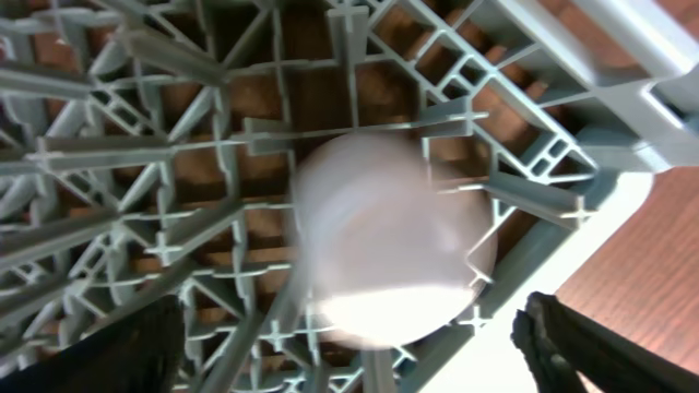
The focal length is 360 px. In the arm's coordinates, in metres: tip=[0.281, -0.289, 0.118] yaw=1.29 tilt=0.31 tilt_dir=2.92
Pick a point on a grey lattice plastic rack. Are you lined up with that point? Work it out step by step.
Grey lattice plastic rack: at (63, 287)
Spot straight below the gripper: (350, 229)
Gap right in the picture ≈ -0.172 m
Gap up in the picture ≈ -0.035 m
Picture right, in the arm's axes = (cos(yaw), sin(yaw)) = (cos(1.29), sin(1.29)) = (0.277, 0.961)
Picture up, in the arm's axes = (-sin(yaw), cos(yaw)) = (-0.961, 0.277)
Move = gap right × picture right + gap up × picture up = -0.172 × (0.277, 0.961) + (-0.035) × (-0.961, 0.277) = (-0.014, -0.175) m
Goal = tip + move = (0.281, -0.289) + (-0.014, -0.175) = (0.267, -0.464) m
Distance to move = √((-0.014)² + (-0.175)²) = 0.176 m
Lined up (within 0.02 m)? 0.176 ≥ 0.02, so no
